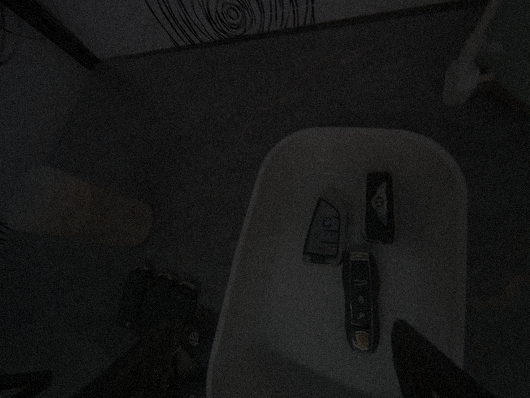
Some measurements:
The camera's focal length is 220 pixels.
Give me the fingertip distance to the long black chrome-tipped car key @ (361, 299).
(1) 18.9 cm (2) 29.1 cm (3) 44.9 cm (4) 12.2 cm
(4)
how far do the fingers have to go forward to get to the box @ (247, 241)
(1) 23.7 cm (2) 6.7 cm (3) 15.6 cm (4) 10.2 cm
(4)
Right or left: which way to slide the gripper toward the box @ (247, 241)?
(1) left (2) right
(1)
